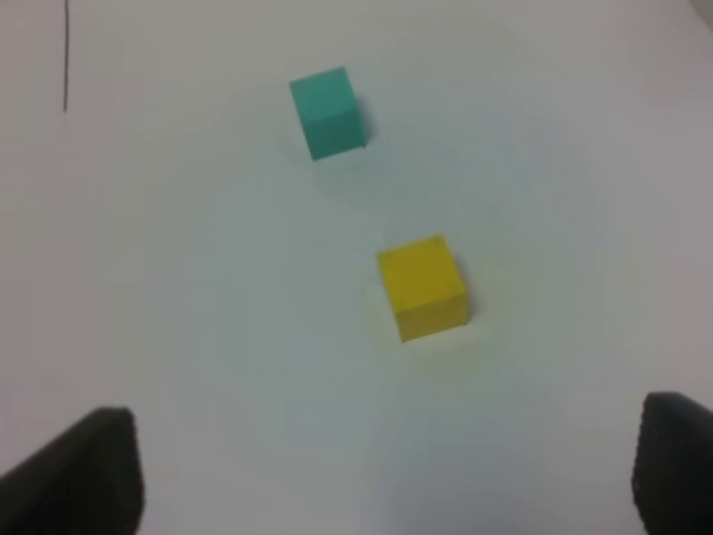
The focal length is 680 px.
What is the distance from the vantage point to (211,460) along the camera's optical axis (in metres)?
0.361

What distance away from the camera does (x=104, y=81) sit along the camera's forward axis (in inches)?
21.67

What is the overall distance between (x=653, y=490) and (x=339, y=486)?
250mm

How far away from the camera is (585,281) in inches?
15.52

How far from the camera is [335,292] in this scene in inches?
16.14

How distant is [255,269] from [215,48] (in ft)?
0.754

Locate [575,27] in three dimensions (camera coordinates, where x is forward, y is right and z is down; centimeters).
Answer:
(52.2, 16.5, -18.4)

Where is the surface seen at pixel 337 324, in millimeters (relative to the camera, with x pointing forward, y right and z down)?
(398, -13, 33)

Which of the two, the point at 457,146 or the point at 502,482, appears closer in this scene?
the point at 502,482

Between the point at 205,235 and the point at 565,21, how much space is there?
0.319 meters

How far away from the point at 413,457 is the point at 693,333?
16.5cm

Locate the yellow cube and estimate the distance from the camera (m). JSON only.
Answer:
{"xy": [422, 285], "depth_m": 0.360}

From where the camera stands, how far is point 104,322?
0.418 meters

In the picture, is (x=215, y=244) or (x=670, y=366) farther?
(x=215, y=244)

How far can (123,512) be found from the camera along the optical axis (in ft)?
0.366

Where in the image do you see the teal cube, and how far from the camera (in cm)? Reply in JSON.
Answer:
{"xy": [325, 112], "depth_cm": 44.3}

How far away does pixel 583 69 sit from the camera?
495 millimetres

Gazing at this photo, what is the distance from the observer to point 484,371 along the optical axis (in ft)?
1.215

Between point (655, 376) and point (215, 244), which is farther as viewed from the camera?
point (215, 244)
